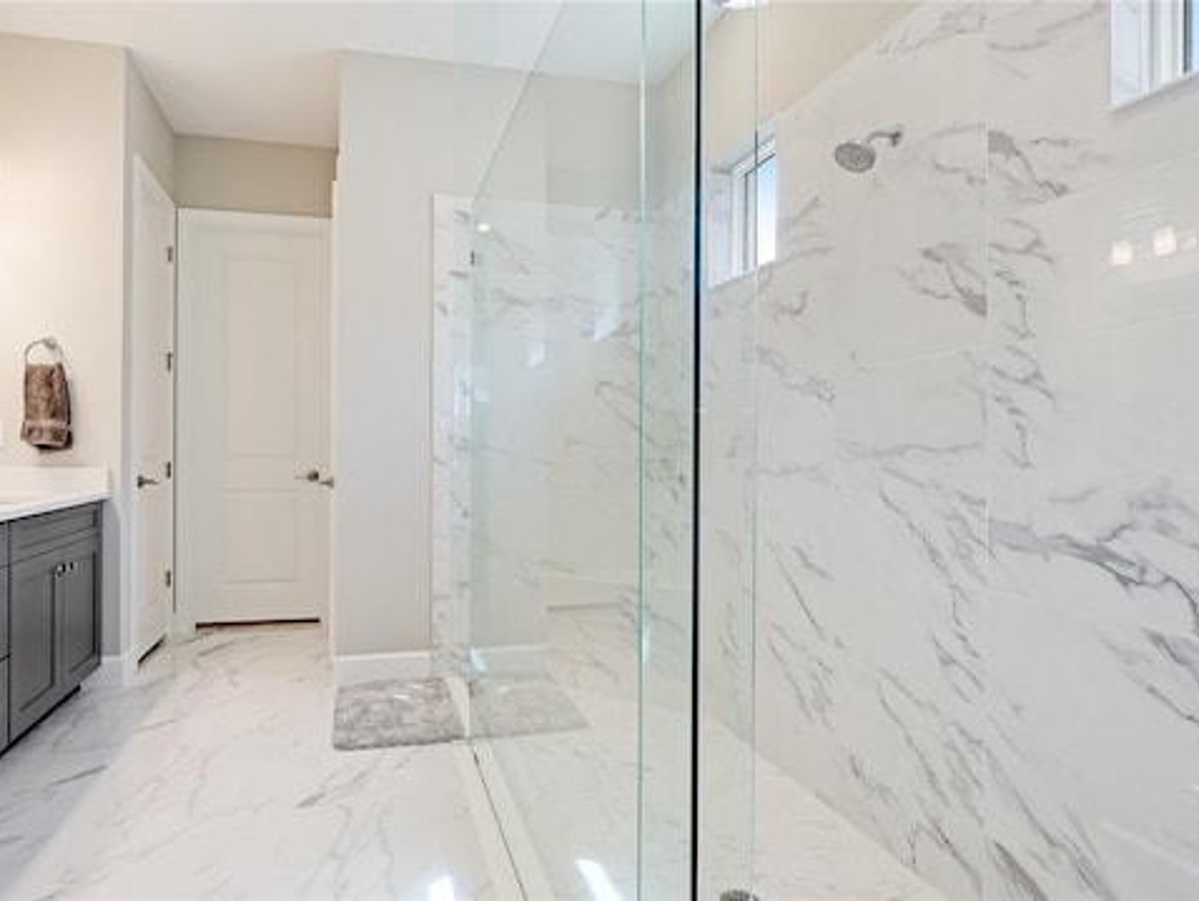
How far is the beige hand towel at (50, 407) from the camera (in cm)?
305.3
